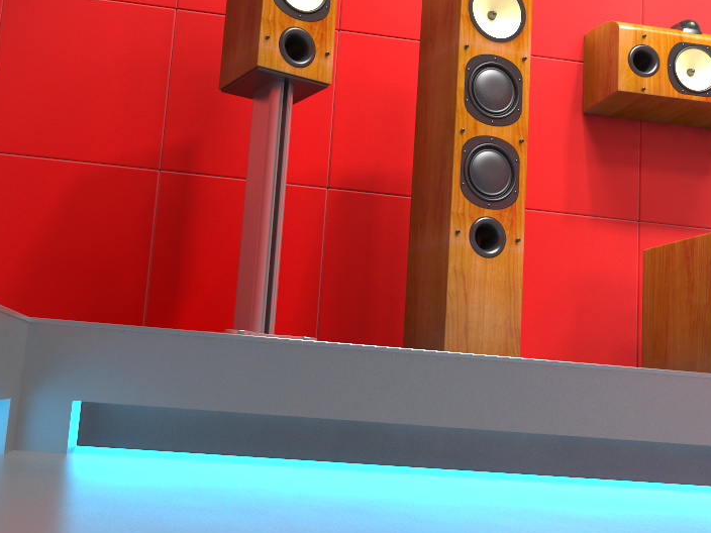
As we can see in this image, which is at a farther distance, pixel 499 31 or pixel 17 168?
pixel 17 168

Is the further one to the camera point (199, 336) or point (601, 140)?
point (601, 140)

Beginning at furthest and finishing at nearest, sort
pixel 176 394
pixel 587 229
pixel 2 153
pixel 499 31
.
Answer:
pixel 587 229 → pixel 2 153 → pixel 499 31 → pixel 176 394

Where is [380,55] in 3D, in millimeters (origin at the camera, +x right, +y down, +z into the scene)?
(76, -656, 2766)

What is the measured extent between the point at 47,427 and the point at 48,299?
0.86 metres

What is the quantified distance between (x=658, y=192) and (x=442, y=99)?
39.6 inches

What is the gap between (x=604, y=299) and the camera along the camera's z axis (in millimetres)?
2824

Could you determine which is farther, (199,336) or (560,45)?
(560,45)

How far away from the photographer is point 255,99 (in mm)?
2236

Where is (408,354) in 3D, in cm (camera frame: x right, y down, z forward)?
(11, 18, 186)

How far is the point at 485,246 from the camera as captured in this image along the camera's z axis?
7.34 ft

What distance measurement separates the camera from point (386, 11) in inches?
110

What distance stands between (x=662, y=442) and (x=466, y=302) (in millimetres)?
565

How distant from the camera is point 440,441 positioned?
2.06 meters

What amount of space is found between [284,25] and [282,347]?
2.65 ft

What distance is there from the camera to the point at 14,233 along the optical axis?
247 cm

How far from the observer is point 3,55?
252 cm

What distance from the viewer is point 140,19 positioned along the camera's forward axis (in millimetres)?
2621

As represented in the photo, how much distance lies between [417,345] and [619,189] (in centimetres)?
103

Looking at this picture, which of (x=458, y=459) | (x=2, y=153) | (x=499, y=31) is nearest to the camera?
(x=458, y=459)

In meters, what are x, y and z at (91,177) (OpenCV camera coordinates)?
(-0.76, -0.26, 2.54)

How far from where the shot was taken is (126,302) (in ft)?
8.26

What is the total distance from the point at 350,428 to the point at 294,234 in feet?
2.60
